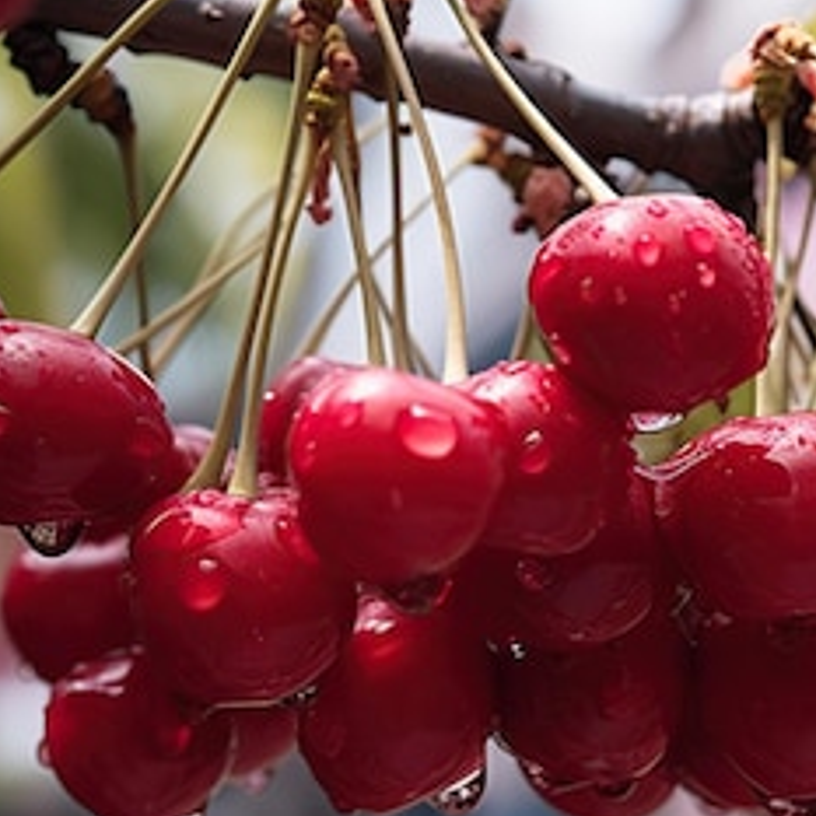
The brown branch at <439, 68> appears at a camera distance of 15 inches.
